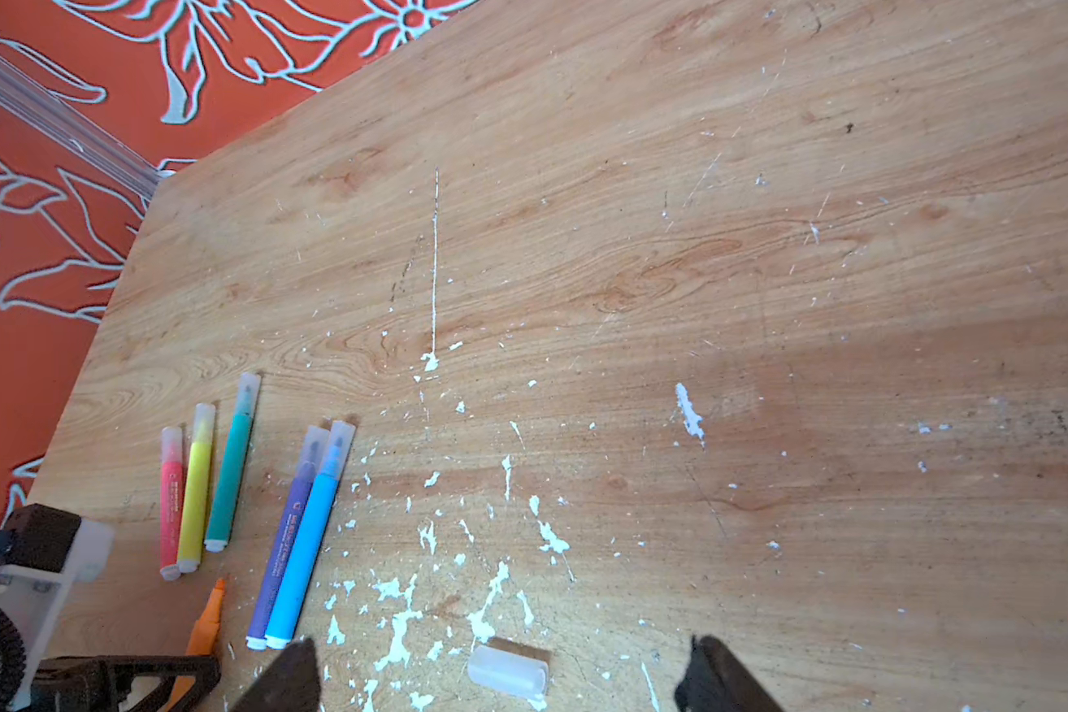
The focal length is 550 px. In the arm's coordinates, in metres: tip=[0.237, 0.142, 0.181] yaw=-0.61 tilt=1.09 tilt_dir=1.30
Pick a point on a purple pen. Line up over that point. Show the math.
Purple pen: at (318, 433)
Going straight down, the gripper lands at: (722, 680)
Offset right in the picture ~ -0.246 m
Offset up in the picture ~ 0.148 m
Picture right, in the arm's axes = (cos(yaw), sin(yaw)) = (cos(-0.61), sin(-0.61)) = (0.820, -0.573)
Picture up, in the arm's axes = (-sin(yaw), cos(yaw)) = (0.573, 0.820)
Move = offset right * picture right + offset up * picture up = -0.246 * (0.820, -0.573) + 0.148 * (0.573, 0.820) = (-0.117, 0.262) m
Goal = tip + move = (0.237, 0.142) + (-0.117, 0.262) = (0.120, 0.404) m
Length of the move = sqrt((-0.117)**2 + 0.262**2) = 0.287 m
Lined up to begin with (within 0.02 m)? 0.287 >= 0.02, so no
